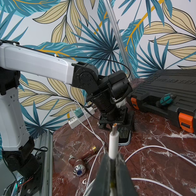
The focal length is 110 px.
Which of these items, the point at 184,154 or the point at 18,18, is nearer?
the point at 184,154

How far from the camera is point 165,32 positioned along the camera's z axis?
508 millimetres

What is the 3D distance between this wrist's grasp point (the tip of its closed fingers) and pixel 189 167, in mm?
270

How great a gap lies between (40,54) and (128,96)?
1.232ft

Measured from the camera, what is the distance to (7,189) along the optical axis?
1.570 ft

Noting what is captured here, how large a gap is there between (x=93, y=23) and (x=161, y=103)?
2.224 feet

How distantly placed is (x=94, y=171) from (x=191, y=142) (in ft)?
0.99

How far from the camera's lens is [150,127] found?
0.39m

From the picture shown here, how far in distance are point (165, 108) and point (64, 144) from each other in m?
0.47

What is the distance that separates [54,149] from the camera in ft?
1.89

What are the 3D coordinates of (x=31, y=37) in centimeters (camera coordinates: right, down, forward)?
(-36.1, -31.0, 65.7)

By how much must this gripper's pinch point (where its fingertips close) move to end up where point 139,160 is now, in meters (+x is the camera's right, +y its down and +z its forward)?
(0.110, 0.122, 0.217)

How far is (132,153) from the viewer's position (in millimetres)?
338

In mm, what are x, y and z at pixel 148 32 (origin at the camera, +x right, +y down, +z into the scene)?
(288, -350, 591)

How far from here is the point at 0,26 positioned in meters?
0.61

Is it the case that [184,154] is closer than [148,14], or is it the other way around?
[184,154]

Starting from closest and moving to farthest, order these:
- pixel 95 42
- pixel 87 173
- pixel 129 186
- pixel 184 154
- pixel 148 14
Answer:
1. pixel 129 186
2. pixel 184 154
3. pixel 87 173
4. pixel 148 14
5. pixel 95 42

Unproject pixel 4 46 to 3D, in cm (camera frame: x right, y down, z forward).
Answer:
(-21.9, -11.4, 29.0)

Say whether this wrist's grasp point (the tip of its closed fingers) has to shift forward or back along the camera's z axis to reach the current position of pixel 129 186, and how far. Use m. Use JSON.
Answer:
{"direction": "back", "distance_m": 0.036}

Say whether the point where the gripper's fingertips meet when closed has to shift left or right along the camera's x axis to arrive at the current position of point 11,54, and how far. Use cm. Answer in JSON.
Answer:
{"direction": "left", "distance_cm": 21.7}

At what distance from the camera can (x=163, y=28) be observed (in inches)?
19.93

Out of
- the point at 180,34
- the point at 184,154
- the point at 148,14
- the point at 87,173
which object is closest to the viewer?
the point at 184,154

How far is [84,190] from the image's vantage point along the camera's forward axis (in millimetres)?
326

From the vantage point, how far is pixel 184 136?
0.987 ft

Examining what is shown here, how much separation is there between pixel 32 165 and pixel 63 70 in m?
0.39

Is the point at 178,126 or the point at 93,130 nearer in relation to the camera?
the point at 178,126

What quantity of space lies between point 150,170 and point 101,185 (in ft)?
0.94
